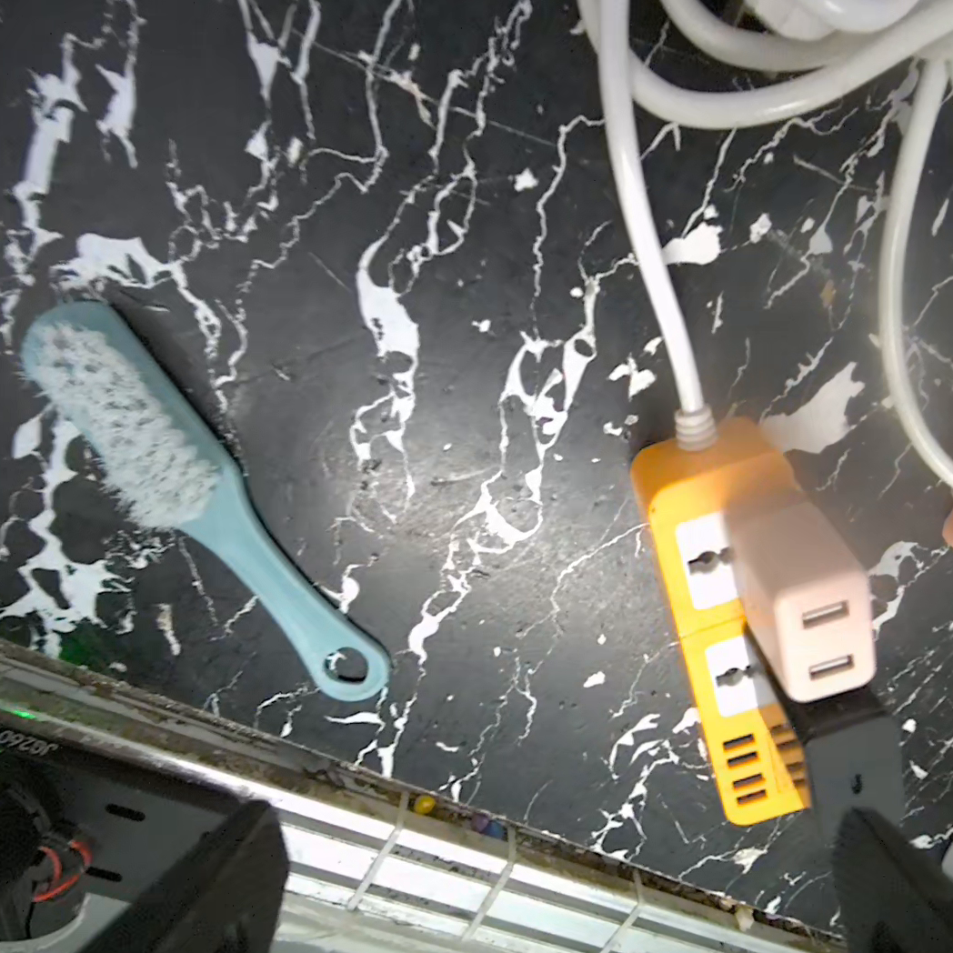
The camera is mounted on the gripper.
### If this photo were flipped top-to-bottom, on which side of centre would the orange plastic power strip at 694,490 be: right or left?
Right.

### If a scanner bar swept this photo starting at its right side, which would it pass over sooner, the orange plastic power strip at 694,490 or the light blue brush at 165,471?
The orange plastic power strip.

### Which half of the photo could be discarded by mistake without losing the black square plug at 850,766, right or left?
Left.

### Would denying that the light blue brush at 165,471 is to the right of the black square plug at 850,766 be a mistake?
No.

